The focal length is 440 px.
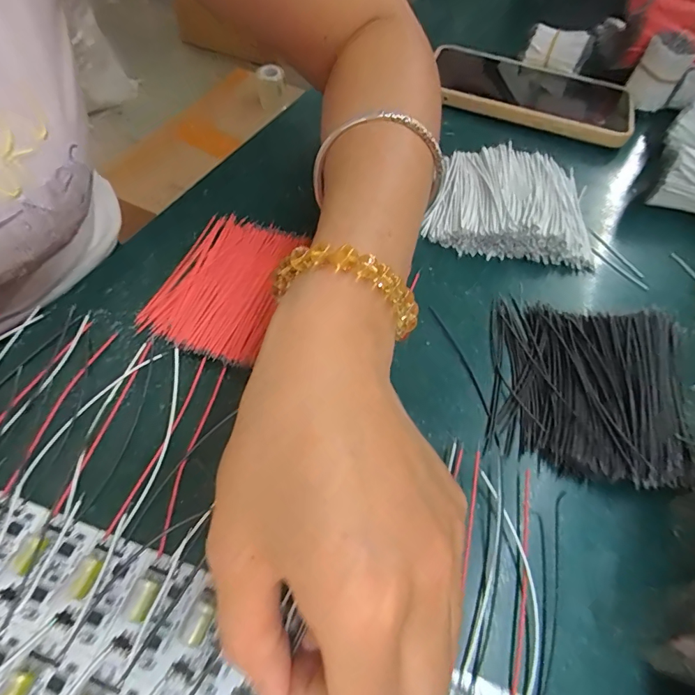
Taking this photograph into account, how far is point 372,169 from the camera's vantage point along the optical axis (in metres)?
0.198

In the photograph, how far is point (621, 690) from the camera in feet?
0.505

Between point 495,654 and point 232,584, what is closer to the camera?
point 232,584

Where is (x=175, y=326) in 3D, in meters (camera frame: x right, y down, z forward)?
(-0.087, -0.010, 0.223)

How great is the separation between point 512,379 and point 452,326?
42 millimetres

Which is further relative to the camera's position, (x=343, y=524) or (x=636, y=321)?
(x=636, y=321)

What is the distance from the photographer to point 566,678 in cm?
15.6

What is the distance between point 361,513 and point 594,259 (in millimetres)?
234

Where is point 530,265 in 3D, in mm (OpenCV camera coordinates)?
(110, -49, 266)

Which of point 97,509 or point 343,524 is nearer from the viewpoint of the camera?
point 343,524

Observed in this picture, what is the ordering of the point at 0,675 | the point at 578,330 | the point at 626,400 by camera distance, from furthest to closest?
the point at 578,330
the point at 626,400
the point at 0,675

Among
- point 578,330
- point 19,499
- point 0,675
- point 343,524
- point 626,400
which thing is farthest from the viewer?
point 578,330

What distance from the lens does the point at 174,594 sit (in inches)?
6.34

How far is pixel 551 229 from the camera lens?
0.900 ft

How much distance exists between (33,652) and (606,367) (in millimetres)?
253

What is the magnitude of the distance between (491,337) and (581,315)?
46 mm

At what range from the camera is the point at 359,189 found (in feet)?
0.678

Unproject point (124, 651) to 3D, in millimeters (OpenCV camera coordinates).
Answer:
(-76, 104, 151)

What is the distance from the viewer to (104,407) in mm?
200

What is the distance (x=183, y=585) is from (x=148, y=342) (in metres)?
0.110

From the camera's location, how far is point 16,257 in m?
0.225

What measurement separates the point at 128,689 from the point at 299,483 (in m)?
0.102

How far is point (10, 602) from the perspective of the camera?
156mm
